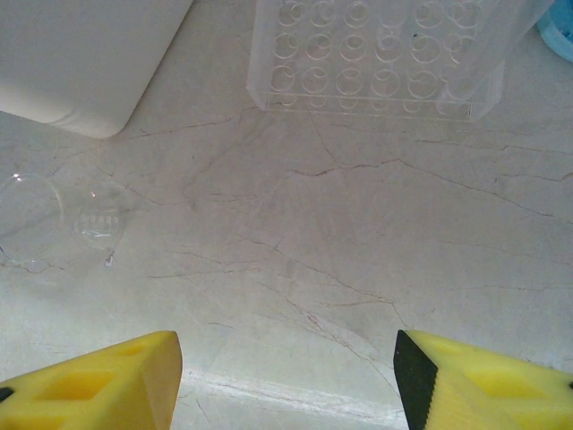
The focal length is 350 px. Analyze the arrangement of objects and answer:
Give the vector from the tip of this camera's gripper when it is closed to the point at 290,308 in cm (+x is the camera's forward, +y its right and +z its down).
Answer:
(12.7, 0.4, 2.2)

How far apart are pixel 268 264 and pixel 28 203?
0.617 feet

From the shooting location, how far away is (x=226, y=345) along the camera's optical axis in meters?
0.225

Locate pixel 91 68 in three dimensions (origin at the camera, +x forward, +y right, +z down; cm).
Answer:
(19.1, -10.4, -8.1)

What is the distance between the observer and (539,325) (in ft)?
0.635

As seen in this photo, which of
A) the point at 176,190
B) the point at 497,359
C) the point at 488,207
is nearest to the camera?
the point at 497,359

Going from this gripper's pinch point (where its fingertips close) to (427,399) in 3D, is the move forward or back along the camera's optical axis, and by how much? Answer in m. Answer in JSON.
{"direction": "back", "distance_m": 0.019}

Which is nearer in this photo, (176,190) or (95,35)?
(95,35)

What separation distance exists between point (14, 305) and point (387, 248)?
0.267m

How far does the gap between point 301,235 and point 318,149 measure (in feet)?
0.182

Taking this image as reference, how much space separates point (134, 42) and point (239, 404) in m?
0.231

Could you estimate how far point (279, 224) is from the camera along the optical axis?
0.224 meters

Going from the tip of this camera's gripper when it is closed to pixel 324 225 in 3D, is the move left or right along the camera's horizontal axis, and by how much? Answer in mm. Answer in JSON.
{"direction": "right", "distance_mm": 25}

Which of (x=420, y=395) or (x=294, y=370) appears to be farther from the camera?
(x=294, y=370)

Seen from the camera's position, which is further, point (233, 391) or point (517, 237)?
point (233, 391)

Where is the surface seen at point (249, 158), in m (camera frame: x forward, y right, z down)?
(0.231, -0.022, -0.038)

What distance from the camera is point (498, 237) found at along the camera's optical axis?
0.200 m

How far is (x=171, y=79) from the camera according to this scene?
0.803ft

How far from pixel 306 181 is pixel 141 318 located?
0.144 m

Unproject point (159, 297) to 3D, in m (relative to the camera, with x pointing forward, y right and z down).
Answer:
(0.236, -0.082, 0.055)

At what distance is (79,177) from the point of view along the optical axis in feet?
0.830

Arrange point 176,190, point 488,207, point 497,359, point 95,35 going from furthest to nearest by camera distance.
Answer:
1. point 176,190
2. point 488,207
3. point 95,35
4. point 497,359

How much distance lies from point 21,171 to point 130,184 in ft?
0.305

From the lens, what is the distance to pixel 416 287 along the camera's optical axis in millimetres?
207

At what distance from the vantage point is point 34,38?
0.507 feet

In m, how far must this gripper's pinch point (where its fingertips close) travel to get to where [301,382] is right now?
0.140

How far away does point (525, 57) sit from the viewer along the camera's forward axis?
20.4cm
